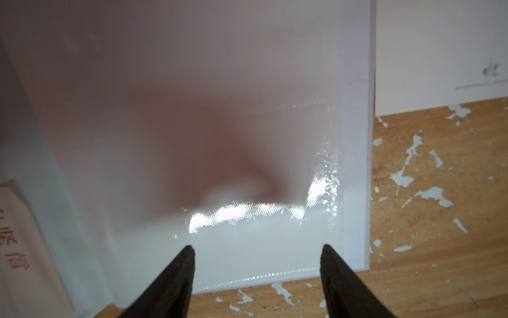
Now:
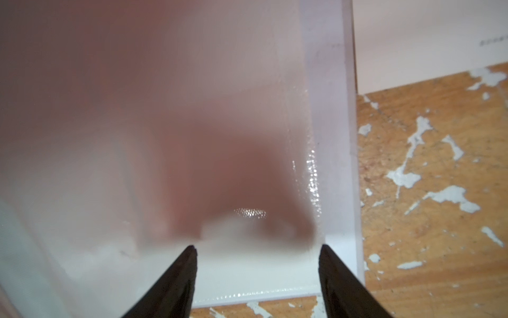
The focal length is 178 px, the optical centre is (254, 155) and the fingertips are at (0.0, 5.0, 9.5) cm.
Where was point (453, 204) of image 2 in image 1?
[435, 200]
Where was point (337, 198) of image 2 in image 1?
[354, 193]
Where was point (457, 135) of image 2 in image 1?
[439, 149]
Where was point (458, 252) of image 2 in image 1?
[437, 238]
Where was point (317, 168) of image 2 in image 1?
[341, 169]
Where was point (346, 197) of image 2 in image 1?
[361, 193]
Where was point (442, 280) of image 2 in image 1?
[425, 261]
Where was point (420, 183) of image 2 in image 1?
[413, 184]
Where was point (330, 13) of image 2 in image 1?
[361, 58]
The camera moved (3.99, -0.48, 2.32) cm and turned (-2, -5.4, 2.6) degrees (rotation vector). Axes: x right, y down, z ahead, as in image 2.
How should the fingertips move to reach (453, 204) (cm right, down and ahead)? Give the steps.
In image 1: (435, 200)
Lens distortion: small
With the camera's turn undone = (435, 200) rotated by (2, 5.4, -2.6) degrees = (473, 189)
Parallax in x = 473 - 453 = 20 px
Pixels from centre = 473 - 254 = 219 px
Depth = (focal length × move right - pixels from centre × move ahead) / parallax = (178 × 3.99 - 219 × 2.32) / 20 = (710.22 - 508.08) / 20 = 202.14 / 20 = 10.1 cm
Right of the camera ≈ 11.3 cm
Down from the camera ≈ 2.6 cm
Offset = (right, down, depth) - fingertips = (11.3, 2.6, 10.1) - (0.0, 5.0, 9.5) = (11.3, -2.4, 0.6) cm
If I closed now, would that point be between the fingertips? no
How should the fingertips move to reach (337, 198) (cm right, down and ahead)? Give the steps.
In image 1: (354, 193)
Lens distortion: small
With the camera's turn undone = (354, 193) rotated by (2, 5.4, -2.6) degrees = (378, 183)
Parallax in x = 378 - 337 = 41 px
Pixels from centre = 378 - 254 = 124 px
Depth = (focal length × move right - pixels from centre × move ahead) / parallax = (178 × 3.99 - 124 × 2.32) / 41 = (710.22 - 287.68) / 41 = 422.54 / 41 = 10.3 cm
Right of the camera ≈ 4.8 cm
Down from the camera ≈ 2.3 cm
Offset = (right, down, depth) - fingertips = (4.8, 2.3, 10.3) - (0.0, 5.0, 9.5) = (4.8, -2.7, 0.8) cm
If I closed now, would that point be between the fingertips? no
